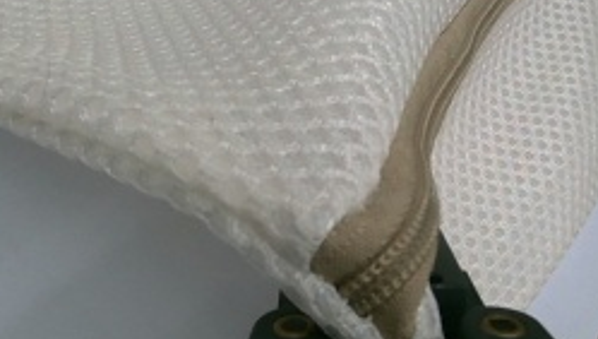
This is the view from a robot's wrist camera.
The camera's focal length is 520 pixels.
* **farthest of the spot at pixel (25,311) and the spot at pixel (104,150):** The spot at pixel (25,311).
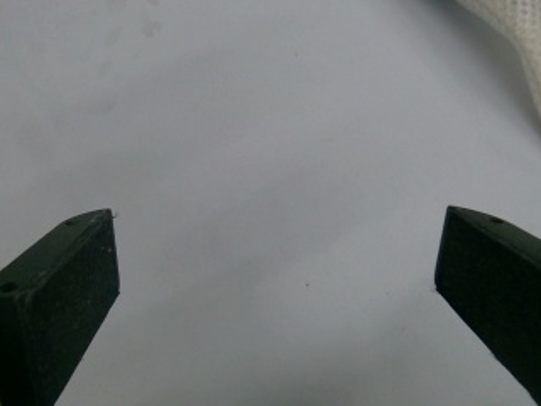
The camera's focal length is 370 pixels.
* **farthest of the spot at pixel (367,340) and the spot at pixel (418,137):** The spot at pixel (418,137).
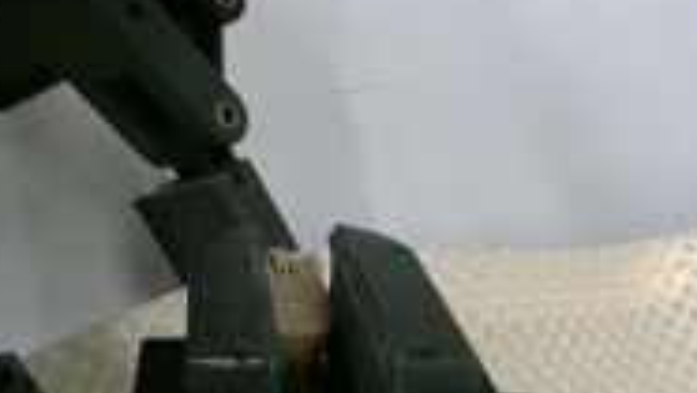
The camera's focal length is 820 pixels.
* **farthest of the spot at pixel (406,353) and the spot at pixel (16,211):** The spot at pixel (16,211).
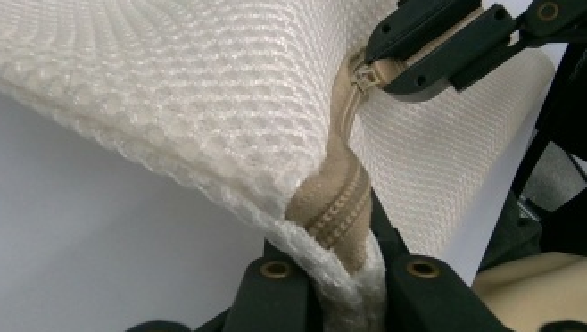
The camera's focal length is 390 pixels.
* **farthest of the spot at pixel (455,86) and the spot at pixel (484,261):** The spot at pixel (484,261).
